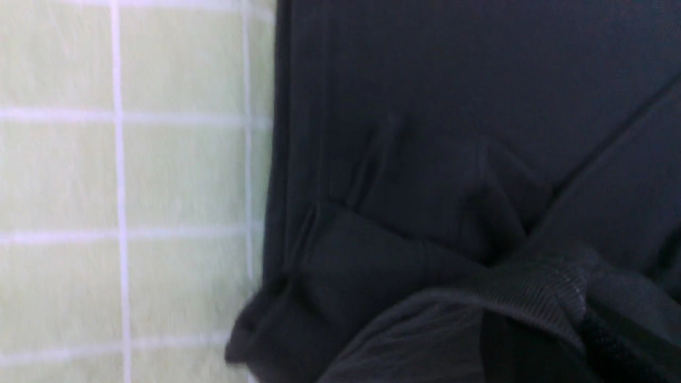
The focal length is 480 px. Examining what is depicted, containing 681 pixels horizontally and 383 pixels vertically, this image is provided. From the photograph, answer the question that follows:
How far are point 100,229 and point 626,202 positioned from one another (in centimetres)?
24.8

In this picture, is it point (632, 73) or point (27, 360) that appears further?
point (632, 73)

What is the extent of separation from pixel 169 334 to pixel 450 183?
138 millimetres

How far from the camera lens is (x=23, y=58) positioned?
0.553ft

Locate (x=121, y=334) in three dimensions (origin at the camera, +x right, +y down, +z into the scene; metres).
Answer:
(-0.085, 0.053, 0.187)

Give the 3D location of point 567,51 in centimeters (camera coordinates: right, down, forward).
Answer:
(11.2, -7.3, 24.1)

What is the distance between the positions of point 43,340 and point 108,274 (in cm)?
3.2

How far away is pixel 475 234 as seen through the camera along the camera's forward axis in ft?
0.750

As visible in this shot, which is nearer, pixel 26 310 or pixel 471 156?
pixel 26 310

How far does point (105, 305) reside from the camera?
0.184 meters

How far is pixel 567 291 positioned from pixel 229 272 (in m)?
0.137

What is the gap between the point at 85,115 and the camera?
0.177m

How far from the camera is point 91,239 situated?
18.1cm

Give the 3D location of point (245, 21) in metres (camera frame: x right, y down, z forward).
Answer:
(-0.040, -0.072, 0.197)

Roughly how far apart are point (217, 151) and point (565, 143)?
0.170 metres

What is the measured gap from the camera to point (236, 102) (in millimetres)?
198

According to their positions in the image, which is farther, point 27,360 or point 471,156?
point 471,156

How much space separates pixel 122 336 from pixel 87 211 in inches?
1.98

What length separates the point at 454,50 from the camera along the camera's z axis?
0.736ft

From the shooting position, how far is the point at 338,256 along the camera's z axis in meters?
0.208

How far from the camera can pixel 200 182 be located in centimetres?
19.5
